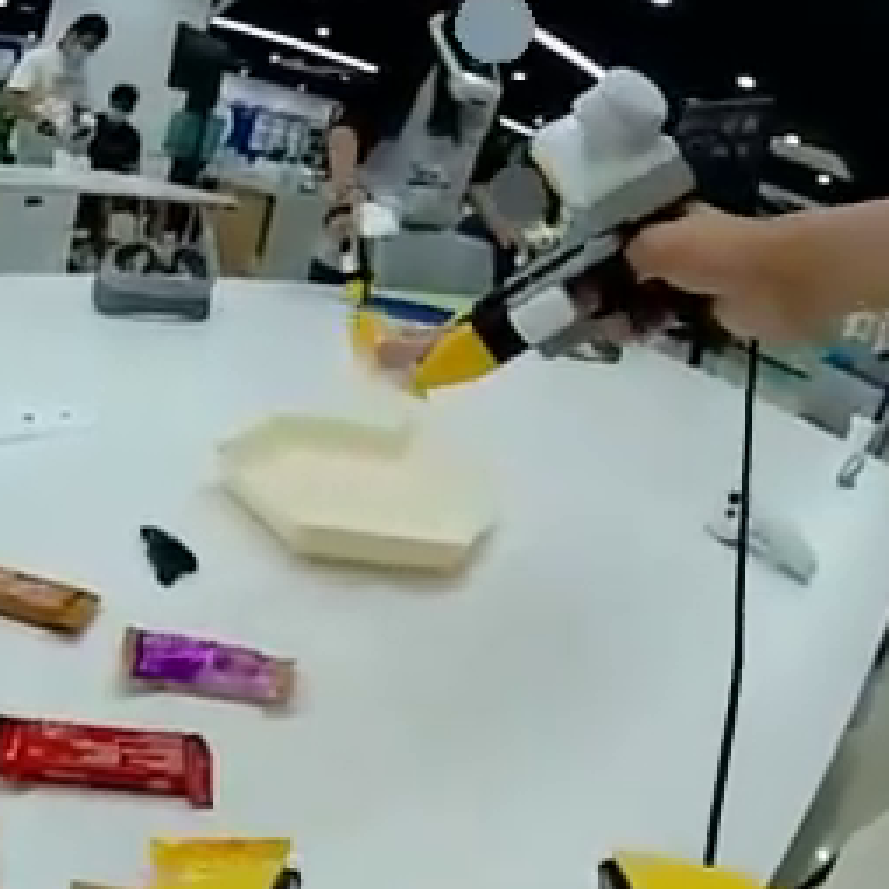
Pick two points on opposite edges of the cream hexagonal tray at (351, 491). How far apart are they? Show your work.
Actual span ≈ 20.6 cm
Edge pixels: (222, 477), (490, 506)
Apparent span = √((490 − 222)² + (506 − 477)²) = 270 px
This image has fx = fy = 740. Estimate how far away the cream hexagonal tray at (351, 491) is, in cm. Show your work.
Depth = focal length × actual span / apparent span = 740 × 20.6 / 270 = 56.5 cm
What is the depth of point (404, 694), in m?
0.383
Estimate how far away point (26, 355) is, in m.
0.675
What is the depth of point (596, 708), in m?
0.415
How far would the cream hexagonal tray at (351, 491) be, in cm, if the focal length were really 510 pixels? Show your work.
Depth = focal length × actual span / apparent span = 510 × 20.6 / 270 = 38.9 cm
